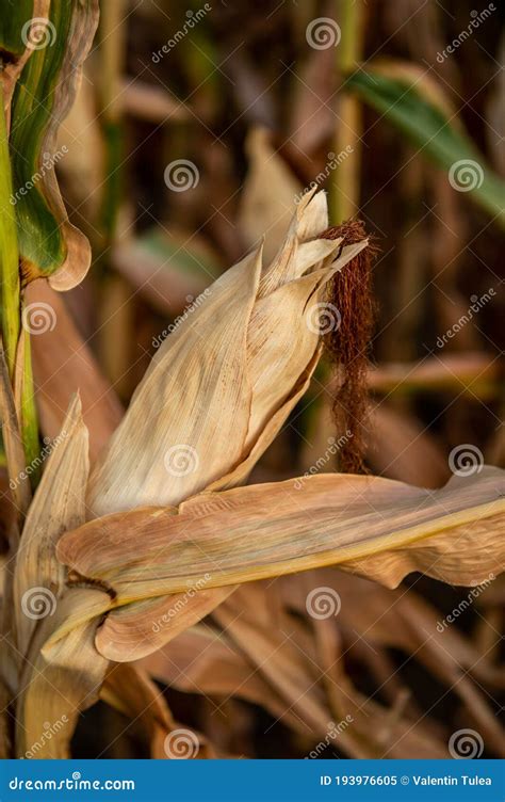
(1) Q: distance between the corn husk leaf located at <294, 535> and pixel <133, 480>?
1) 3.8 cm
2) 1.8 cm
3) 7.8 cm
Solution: 3
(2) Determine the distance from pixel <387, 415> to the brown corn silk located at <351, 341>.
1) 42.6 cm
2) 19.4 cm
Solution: 2
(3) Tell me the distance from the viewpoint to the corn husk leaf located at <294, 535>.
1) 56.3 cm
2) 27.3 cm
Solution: 1
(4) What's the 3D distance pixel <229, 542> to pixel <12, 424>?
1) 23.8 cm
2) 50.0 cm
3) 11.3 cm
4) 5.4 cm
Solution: 3
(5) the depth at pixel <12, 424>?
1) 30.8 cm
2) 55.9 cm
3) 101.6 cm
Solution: 2
